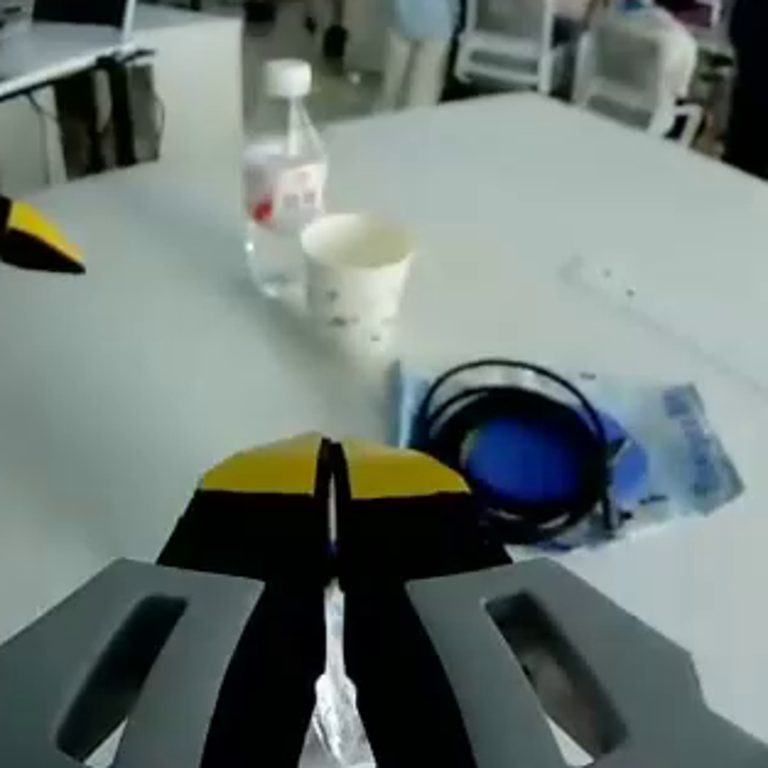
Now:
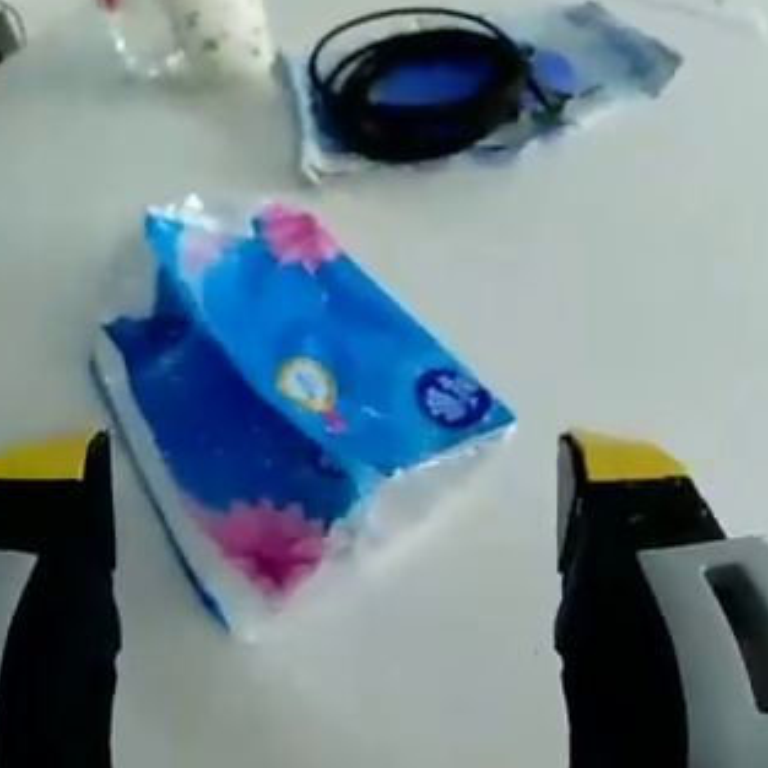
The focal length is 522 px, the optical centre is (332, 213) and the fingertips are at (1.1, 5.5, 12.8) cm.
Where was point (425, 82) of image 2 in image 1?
[516, 456]
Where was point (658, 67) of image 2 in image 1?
[721, 488]
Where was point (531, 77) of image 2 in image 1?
[607, 493]
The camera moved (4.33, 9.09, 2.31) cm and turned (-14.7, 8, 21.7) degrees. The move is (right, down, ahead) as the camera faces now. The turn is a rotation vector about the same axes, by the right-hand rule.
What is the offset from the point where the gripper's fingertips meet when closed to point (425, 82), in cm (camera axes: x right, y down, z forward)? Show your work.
In image 1: (516, 456)
Lens distortion: too large to triangulate
Depth by eye ~ 26.0 cm
Right of the camera ~ 4.8 cm
Down from the camera ~ -6.8 cm
From the fingertips = (right, down, depth) - fingertips = (4.8, -6.8, 26.0) - (1.1, 5.5, 12.8) = (3.7, -12.3, 13.2) cm
Would the fingertips close on that exact spot? no
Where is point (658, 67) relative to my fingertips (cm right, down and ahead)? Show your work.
In image 1: (721, 488)
Lens distortion: too large to triangulate
Depth by eye ~ 23.1 cm
Right of the camera ~ 17.5 cm
Down from the camera ~ -7.8 cm
From the fingertips = (right, down, depth) - fingertips = (17.5, -7.8, 23.1) - (1.1, 5.5, 12.8) = (16.4, -13.3, 10.3) cm
Would the fingertips close on that exact spot? no
